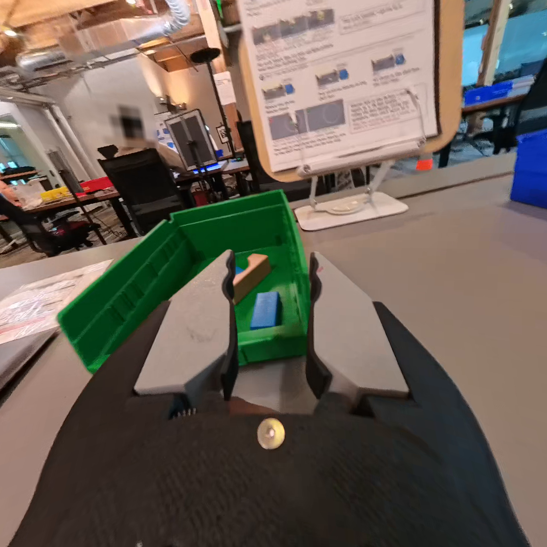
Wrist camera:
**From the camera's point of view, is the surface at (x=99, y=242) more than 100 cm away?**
Yes

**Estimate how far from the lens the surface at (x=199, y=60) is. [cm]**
Approx. 302.3 cm

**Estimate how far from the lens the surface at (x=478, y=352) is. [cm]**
Approx. 19.9 cm

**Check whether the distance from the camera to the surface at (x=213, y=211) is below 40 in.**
Yes

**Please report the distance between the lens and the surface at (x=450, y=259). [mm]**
Approx. 312 mm

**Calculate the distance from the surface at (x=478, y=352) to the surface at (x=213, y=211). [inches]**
Approx. 16.0 in

